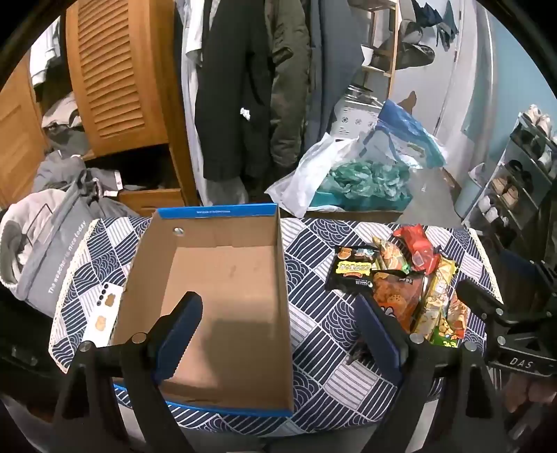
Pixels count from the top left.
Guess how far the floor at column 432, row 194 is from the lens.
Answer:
Roughly 1208 millimetres from the viewpoint.
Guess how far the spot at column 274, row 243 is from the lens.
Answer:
Roughly 420 millimetres from the viewpoint.
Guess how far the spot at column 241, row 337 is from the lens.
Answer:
Roughly 312 millimetres from the viewpoint.
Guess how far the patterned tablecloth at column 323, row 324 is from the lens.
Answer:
Roughly 319 millimetres from the viewpoint.
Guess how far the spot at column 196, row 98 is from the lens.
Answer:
Roughly 466 millimetres from the viewpoint.
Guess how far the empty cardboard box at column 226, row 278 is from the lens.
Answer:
Roughly 380 millimetres from the viewpoint.
